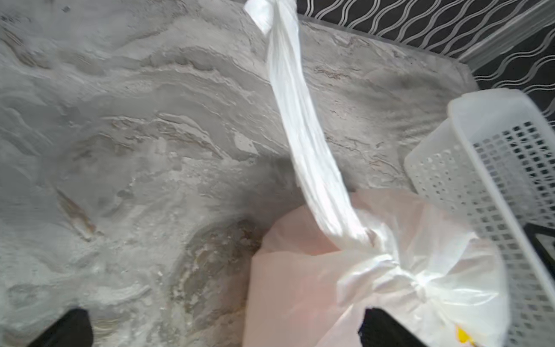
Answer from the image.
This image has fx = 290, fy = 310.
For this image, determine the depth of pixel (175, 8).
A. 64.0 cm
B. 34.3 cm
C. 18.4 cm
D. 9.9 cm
B
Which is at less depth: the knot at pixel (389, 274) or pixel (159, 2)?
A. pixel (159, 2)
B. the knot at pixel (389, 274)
B
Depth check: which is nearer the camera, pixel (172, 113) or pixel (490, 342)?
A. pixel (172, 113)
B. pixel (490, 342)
B
